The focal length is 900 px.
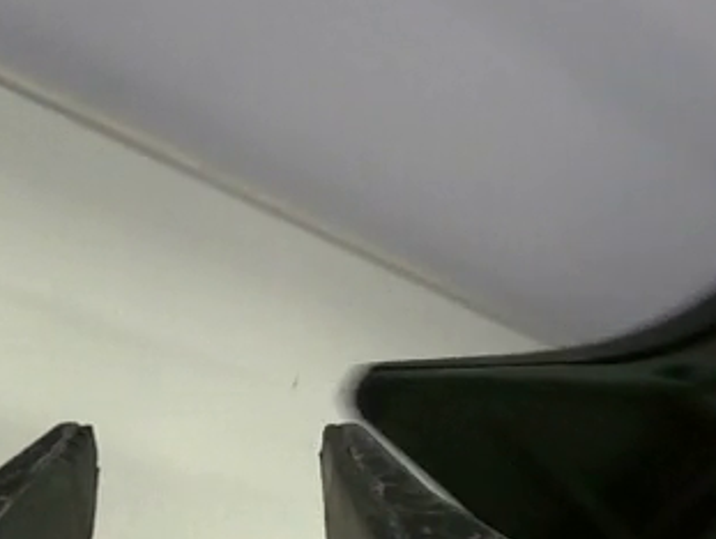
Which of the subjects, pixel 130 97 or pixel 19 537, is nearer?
pixel 19 537

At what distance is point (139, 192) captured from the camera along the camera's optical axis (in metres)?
0.64

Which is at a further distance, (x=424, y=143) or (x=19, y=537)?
(x=424, y=143)

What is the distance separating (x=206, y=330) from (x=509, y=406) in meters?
0.37

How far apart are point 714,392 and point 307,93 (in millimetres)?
557

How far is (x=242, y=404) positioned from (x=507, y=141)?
15.62 inches

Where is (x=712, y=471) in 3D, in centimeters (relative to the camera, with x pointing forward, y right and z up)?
(22.9, 8.6, -5.0)

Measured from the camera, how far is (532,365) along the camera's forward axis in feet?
0.79

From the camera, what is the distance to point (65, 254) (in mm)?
529

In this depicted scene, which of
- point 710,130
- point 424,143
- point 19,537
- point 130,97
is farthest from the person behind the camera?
point 710,130

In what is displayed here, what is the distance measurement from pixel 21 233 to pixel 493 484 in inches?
14.68

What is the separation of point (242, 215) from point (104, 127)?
126mm

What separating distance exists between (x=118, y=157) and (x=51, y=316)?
19.4cm

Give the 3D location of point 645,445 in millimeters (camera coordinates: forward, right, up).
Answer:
(236, 72, -45)

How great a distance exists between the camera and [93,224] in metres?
0.57

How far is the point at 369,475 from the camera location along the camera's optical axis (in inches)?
4.49

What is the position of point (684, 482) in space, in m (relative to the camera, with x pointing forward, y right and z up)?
(0.235, 0.082, -0.054)

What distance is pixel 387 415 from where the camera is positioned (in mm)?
232

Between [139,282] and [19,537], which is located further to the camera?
[139,282]

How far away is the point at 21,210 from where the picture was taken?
531 millimetres

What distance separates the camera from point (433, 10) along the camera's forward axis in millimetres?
722

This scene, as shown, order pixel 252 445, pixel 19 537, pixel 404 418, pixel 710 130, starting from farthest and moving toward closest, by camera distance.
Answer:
pixel 710 130 > pixel 252 445 > pixel 404 418 > pixel 19 537

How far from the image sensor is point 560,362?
245 mm
